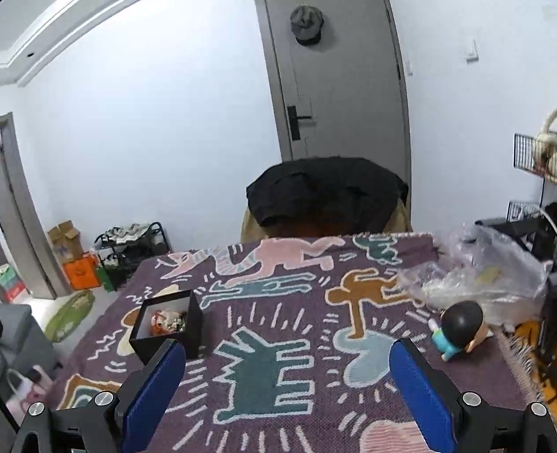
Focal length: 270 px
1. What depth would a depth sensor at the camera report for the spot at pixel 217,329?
About 0.44m.
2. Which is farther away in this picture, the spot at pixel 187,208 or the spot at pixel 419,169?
The spot at pixel 187,208 is the farther one.
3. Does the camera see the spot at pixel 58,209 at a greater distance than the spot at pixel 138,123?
yes
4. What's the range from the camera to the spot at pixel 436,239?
The depth is 0.45m.
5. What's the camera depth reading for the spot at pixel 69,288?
Looks like 2.21m.
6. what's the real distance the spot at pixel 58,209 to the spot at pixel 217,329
Roughly 2.65m in a straight line.
